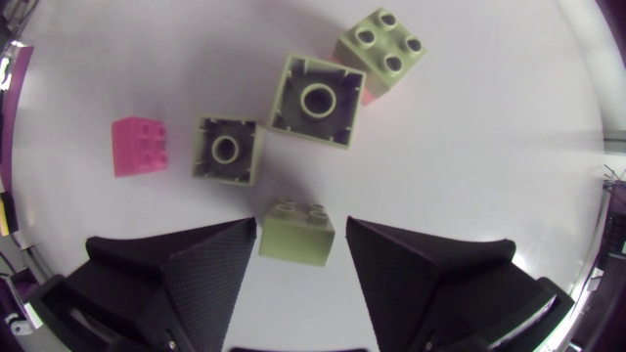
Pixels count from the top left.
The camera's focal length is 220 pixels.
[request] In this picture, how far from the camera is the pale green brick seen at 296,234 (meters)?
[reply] 0.093 meters.
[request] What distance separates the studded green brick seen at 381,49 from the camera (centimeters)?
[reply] 8.2 centimeters.
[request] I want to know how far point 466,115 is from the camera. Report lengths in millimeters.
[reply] 123 millimeters.
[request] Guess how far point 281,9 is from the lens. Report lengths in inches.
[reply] 4.6 inches.
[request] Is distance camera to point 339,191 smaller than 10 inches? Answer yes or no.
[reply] Yes.
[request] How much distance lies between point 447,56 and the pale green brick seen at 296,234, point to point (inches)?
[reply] 6.0 inches.
